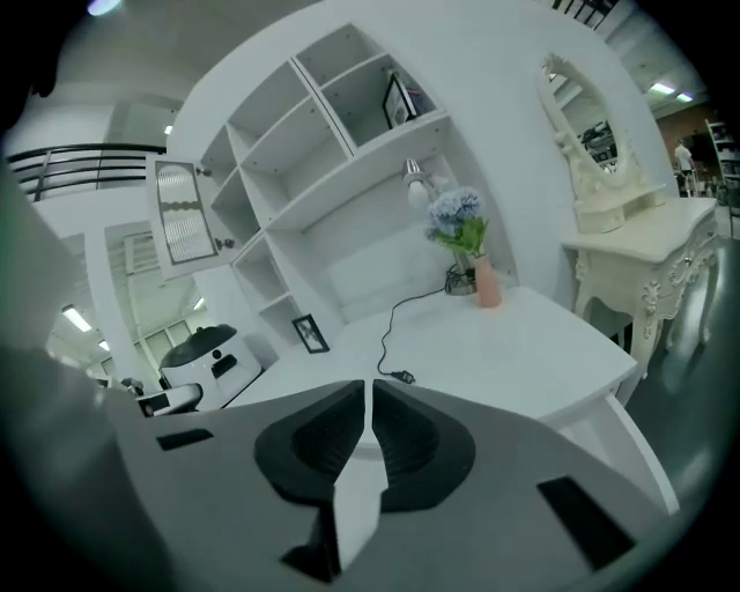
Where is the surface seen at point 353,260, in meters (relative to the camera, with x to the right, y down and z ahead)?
(-0.070, -0.150, 0.756)

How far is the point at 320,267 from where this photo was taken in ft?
2.654

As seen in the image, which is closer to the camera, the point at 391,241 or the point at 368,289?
the point at 391,241

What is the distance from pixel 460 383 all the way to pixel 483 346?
0.309 feet

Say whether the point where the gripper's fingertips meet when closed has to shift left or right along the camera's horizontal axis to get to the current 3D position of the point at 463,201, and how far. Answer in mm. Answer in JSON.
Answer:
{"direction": "right", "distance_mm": 172}

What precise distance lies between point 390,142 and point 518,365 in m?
0.574

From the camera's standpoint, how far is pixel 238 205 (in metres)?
0.737

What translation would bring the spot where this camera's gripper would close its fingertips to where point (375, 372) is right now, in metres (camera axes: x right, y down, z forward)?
(0.021, 0.123, 0.266)

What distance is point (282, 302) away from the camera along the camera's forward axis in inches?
33.99

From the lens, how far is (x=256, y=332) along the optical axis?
3.770ft

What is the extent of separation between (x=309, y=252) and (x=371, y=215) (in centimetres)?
32.6

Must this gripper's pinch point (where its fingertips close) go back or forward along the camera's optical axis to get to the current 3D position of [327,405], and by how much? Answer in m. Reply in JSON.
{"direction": "back", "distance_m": 0.032}

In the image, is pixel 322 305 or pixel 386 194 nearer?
pixel 386 194

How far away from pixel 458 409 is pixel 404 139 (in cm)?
57.8

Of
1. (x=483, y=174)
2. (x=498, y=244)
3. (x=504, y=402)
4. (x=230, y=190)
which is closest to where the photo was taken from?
(x=504, y=402)

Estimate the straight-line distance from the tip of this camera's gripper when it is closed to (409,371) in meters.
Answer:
0.255

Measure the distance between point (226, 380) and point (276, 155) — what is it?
45.28 inches

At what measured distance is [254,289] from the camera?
2.408 feet

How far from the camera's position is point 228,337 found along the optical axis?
2.856ft

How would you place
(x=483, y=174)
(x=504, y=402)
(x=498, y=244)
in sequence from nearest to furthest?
(x=504, y=402)
(x=483, y=174)
(x=498, y=244)

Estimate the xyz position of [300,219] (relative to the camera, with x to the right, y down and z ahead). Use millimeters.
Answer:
(-272, -298, 630)

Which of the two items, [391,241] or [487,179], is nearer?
[487,179]

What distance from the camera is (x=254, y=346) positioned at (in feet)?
3.961

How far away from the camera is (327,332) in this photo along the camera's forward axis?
69.6cm

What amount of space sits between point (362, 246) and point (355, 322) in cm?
33.7

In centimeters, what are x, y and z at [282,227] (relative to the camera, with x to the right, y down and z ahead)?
(-34.0, -26.6, 62.1)

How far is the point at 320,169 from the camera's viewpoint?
65.6 cm
